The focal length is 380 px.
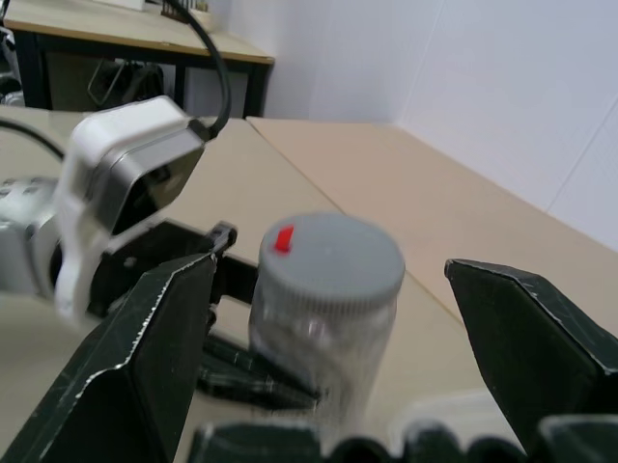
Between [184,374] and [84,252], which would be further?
[84,252]

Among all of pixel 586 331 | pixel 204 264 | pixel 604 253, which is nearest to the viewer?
pixel 586 331

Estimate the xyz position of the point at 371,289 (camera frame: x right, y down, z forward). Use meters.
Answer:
(0.023, 0.020, 0.128)

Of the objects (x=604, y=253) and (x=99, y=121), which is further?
(x=604, y=253)

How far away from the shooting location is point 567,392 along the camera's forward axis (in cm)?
6.2

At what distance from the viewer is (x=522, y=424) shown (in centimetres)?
7.3

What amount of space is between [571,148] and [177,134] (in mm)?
680

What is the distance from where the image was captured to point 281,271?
0.130 metres

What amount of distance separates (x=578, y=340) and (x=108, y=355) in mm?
75

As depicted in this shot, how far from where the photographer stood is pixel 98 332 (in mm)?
63

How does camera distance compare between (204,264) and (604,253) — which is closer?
(204,264)

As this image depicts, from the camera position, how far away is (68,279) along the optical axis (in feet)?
0.515

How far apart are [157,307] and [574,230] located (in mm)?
733

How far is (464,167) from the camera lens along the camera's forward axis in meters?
0.775

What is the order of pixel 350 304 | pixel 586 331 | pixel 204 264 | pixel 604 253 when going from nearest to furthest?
pixel 586 331 < pixel 204 264 < pixel 350 304 < pixel 604 253

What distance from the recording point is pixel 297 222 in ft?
0.492

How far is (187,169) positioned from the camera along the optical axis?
0.158m

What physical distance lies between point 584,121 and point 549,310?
68.7 cm

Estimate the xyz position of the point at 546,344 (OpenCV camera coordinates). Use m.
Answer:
(0.043, 0.020, 0.066)

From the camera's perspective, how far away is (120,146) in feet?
0.418

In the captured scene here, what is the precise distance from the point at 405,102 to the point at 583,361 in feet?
2.851

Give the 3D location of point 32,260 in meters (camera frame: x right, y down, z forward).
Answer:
(-0.134, 0.015, 0.186)

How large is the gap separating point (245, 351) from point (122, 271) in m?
0.064
